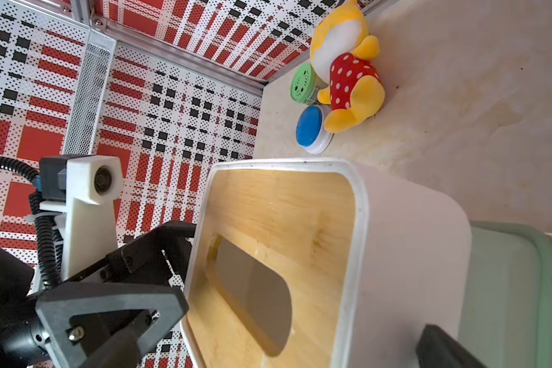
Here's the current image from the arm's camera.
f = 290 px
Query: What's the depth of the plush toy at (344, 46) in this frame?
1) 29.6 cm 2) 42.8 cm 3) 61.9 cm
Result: 2
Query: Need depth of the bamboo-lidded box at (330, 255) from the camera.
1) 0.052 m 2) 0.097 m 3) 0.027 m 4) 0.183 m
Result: 2
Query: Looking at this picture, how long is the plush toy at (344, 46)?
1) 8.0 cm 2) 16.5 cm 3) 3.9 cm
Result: 2
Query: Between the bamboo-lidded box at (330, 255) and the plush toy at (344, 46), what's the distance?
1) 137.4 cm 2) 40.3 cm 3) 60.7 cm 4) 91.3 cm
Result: 2
